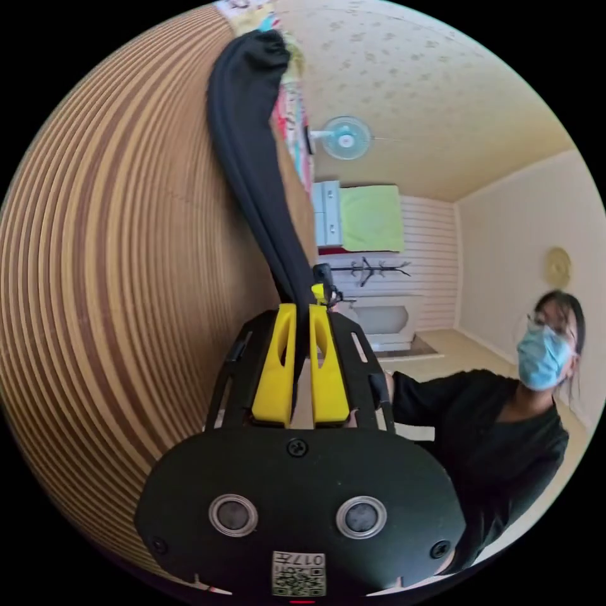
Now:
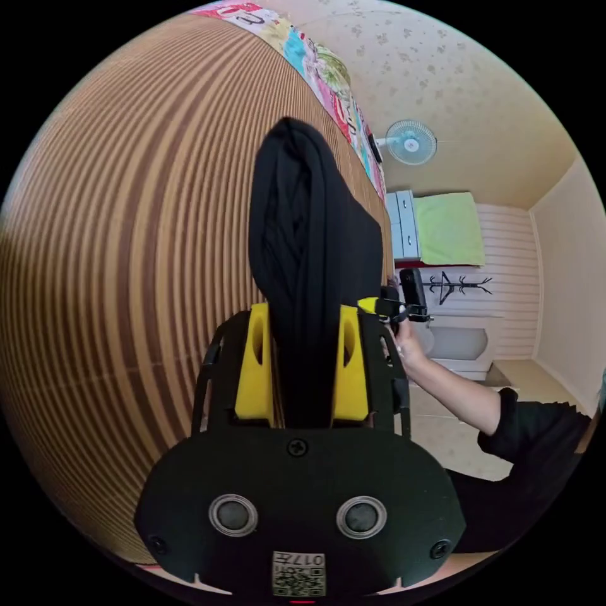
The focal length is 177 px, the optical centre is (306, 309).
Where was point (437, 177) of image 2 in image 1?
[364, 171]
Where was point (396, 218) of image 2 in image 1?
[320, 208]
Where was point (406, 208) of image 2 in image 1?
[331, 198]
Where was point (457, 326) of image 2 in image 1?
[377, 305]
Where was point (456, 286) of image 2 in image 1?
[375, 269]
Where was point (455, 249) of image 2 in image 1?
[375, 236]
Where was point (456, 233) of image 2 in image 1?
[377, 222]
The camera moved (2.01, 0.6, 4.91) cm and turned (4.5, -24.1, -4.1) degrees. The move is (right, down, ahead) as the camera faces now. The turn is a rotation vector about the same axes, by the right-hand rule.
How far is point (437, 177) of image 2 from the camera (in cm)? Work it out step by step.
In image 1: (364, 171)
Lens distortion: too large to triangulate
Estimated depth ≈ 156.8 cm
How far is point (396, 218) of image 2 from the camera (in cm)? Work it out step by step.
In image 1: (320, 208)
Lens distortion: too large to triangulate
Estimated depth ≈ 213.1 cm
